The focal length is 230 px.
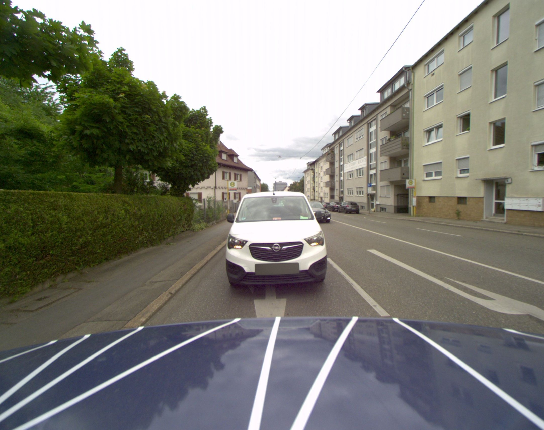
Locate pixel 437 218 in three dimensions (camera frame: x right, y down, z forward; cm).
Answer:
(1298, 22, 1752)

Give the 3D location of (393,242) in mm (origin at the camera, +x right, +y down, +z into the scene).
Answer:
(4464, 1003, 8273)

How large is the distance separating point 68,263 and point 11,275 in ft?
3.06

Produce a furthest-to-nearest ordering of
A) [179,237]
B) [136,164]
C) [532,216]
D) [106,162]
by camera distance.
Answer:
[532,216] → [179,237] → [136,164] → [106,162]

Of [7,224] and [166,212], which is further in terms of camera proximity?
[166,212]

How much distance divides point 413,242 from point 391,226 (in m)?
5.61

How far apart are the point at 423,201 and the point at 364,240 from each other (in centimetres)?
1385

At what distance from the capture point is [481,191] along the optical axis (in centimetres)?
1369

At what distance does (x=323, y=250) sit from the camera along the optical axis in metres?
3.87

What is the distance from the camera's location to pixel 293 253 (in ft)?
11.6

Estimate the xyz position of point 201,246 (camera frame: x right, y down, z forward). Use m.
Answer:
(-2.55, 1.13, 8.46)

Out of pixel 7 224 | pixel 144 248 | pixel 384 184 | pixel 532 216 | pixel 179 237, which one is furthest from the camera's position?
pixel 384 184

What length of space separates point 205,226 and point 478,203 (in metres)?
16.8

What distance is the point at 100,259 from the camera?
5101mm

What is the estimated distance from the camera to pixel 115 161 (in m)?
5.60

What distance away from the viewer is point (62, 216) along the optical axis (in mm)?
4180

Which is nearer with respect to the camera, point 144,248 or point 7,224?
point 7,224

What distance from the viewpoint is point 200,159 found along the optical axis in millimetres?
9510

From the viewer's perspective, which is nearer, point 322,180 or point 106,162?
point 106,162

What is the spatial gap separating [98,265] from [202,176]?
5.82m

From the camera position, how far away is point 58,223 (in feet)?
13.3

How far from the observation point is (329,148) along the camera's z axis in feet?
172

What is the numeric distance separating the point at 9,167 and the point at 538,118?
2166 cm
